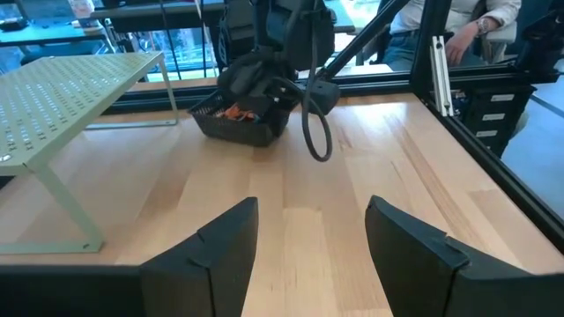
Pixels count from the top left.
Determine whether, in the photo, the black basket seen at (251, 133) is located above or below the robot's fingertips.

Above.

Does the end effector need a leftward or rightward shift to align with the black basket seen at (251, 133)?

Left.

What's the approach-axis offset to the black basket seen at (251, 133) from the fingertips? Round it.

About 35 cm.

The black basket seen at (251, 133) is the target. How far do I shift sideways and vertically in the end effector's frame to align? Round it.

Left by 6 cm, then down by 6 cm.

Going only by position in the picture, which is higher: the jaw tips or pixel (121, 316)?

The jaw tips.

